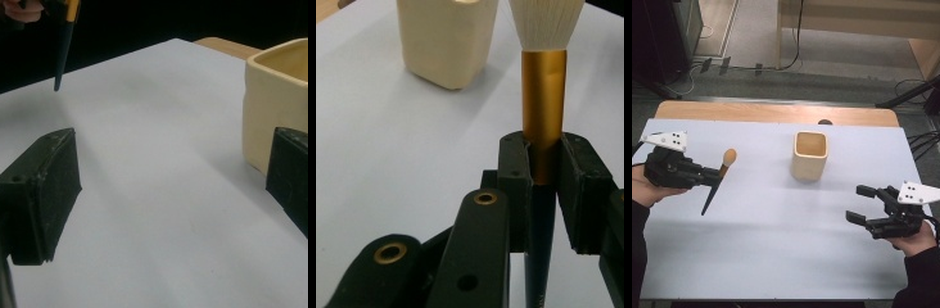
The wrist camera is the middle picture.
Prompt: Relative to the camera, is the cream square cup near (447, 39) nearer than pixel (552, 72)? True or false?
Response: false

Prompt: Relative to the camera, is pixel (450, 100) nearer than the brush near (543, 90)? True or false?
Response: false

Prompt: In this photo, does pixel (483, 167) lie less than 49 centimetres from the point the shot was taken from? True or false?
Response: true

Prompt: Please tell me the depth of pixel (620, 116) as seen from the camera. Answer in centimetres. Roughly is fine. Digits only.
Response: 34

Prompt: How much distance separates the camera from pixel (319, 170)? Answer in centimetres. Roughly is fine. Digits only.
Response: 27

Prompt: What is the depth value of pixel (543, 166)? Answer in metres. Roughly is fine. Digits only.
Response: 0.09

